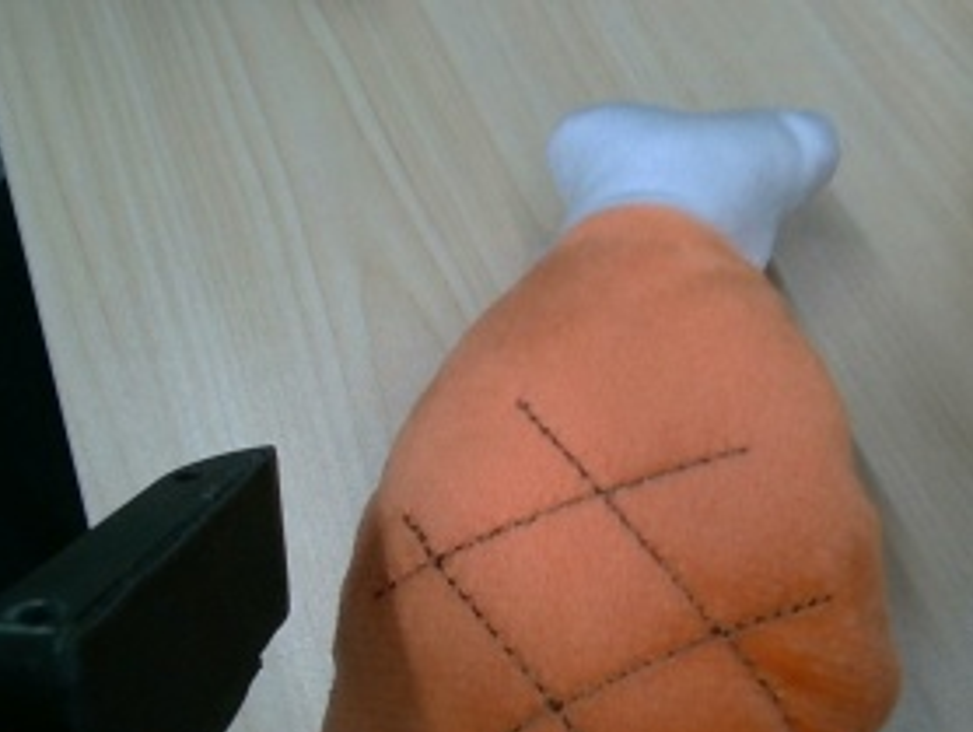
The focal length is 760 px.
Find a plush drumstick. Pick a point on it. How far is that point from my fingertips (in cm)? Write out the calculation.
Where the fingertips would meet: at (619, 464), depth ≈ 11.2 cm
Plush drumstick: at (624, 579), depth ≈ 8.8 cm
Ahead = object depth - fingertip depth = 8.8 - 11.2 = -2.4 cm
Right of the fingertips ≈ -0.1 cm
Down from the fingertips ≈ 1.2 cm
Total distance = √(ahead² + right² + down²) = √((-2.4)² + (-0.1)² + 1.2²) = 2.7 cm
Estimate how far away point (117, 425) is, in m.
0.15
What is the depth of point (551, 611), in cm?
8.7
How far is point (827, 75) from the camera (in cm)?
17.1
